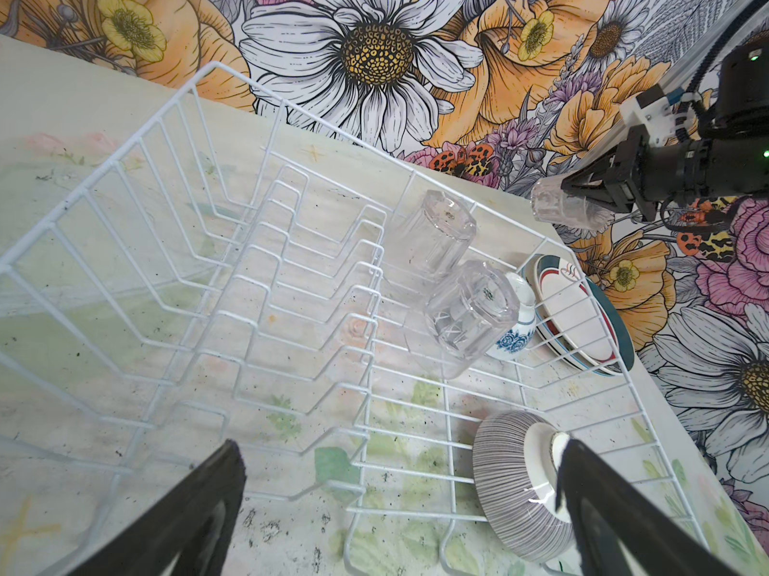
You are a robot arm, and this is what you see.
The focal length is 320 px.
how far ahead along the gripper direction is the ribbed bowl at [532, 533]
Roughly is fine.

about 0.08 m

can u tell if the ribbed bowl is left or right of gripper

right

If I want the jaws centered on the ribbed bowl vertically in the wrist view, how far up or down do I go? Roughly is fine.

0.19 m down

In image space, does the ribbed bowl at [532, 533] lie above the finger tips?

no

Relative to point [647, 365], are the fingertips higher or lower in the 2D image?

lower

